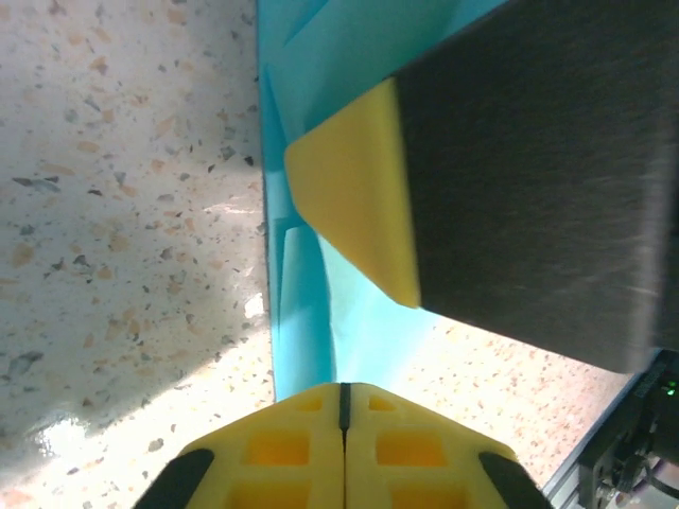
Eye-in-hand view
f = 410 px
[request] If I'm looking through this camera, how far away is the surface at (481,351)? [m] Answer in JSON.
[reply] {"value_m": 0.178}
[request] Can you tell if the paper at (308,339) is more than 0.3m away from the camera? Answer in JSON.
[reply] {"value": false}
[request] Give an estimate of the distance between the surface at (35,380) and the surface at (336,163). [m] Answer in JSON.
[reply] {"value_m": 0.075}
[request] what is distance between the paper at (308,339) and the surface at (124,464)
[m] Answer in JSON.
[reply] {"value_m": 0.055}
[request] Tell me how far it is between the surface at (481,351) and the surface at (282,204). [m] Answer in JSON.
[reply] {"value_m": 0.118}
